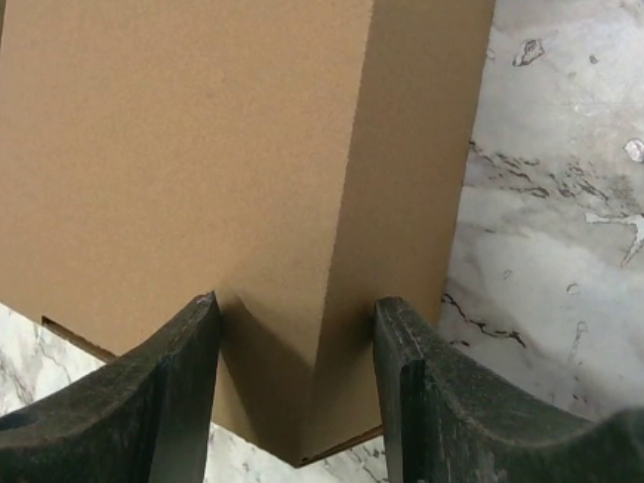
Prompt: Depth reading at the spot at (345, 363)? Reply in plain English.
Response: Measured from the camera, the spot at (345, 363) is 14.1 cm away.

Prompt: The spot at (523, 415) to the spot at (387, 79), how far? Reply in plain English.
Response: The straight-line distance between the spot at (523, 415) and the spot at (387, 79) is 8.5 cm.

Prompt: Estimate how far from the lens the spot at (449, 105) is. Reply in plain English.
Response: From the lens, the spot at (449, 105) is about 16.0 cm away.

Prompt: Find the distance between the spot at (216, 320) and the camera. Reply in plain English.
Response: From the viewpoint of this photo, the spot at (216, 320) is 13.8 cm away.

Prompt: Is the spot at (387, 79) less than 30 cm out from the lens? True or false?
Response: True

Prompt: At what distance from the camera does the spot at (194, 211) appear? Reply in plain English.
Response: The camera is separated from the spot at (194, 211) by 15.7 cm.

